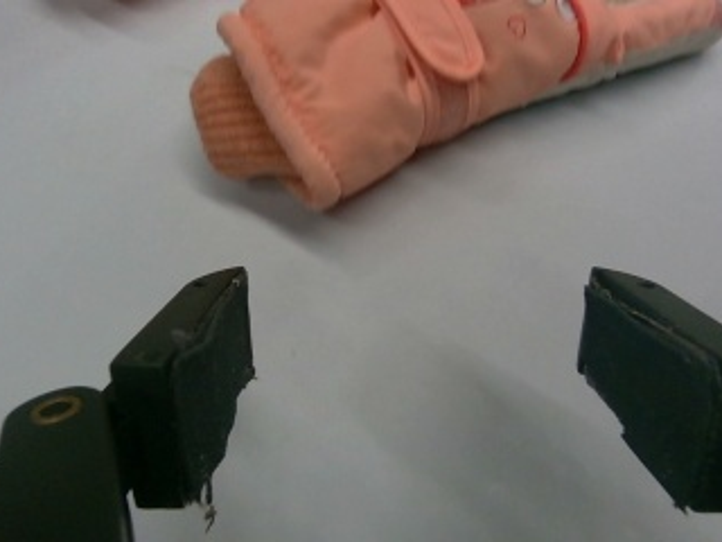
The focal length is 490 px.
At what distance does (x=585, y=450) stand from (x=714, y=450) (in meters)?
0.06

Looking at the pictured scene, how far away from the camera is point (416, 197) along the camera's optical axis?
0.17 meters

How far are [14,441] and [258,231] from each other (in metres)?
0.11

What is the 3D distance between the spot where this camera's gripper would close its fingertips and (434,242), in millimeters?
48

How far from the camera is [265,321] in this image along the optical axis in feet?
0.48

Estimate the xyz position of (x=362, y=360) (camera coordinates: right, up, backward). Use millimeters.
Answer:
(0, -25, -139)

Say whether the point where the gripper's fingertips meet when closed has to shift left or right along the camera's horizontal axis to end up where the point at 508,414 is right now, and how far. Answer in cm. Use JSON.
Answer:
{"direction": "right", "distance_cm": 2.7}

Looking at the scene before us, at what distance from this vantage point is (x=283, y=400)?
0.443 ft

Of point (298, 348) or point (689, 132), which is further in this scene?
point (689, 132)

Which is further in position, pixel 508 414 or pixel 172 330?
pixel 508 414

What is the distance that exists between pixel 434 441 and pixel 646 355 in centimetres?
6.4

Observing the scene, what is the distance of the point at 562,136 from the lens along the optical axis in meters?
0.17

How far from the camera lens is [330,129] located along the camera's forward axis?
140 mm

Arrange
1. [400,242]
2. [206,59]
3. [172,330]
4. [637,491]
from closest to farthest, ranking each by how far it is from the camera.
[172,330] → [637,491] → [400,242] → [206,59]

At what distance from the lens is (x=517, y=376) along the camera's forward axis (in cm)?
13.3

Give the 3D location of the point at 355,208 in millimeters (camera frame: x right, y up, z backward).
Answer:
(-2, 21, -164)

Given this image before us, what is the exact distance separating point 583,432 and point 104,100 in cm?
21.3

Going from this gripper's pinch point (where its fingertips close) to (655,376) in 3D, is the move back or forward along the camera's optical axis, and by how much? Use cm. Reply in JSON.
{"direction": "back", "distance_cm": 3.7}

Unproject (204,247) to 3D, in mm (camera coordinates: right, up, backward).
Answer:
(-51, 8, -162)

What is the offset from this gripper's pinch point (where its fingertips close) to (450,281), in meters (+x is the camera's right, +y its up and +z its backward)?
(0.015, 0.003, -0.037)

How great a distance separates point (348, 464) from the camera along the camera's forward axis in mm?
126

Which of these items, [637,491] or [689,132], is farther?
[689,132]

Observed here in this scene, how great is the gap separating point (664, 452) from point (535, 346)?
6.3 cm

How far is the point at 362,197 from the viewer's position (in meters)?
0.17

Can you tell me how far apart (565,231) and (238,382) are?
114 millimetres

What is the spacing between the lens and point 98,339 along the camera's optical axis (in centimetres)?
14.8

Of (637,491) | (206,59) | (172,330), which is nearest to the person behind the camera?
(172,330)
